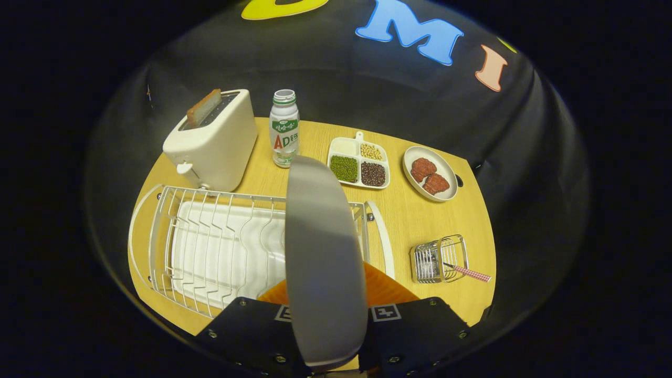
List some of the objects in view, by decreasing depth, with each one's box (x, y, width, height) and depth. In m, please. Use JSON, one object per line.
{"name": "white divided plate", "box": [402, 146, 56, 56], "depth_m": 0.462}
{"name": "white divided plate", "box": [327, 131, 64, 58], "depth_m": 0.413}
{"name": "white bottle", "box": [269, 89, 31, 79], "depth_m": 0.233}
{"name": "metal wire basket", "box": [410, 235, 59, 48], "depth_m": 0.225}
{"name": "white toaster", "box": [163, 89, 95, 103], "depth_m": 0.194}

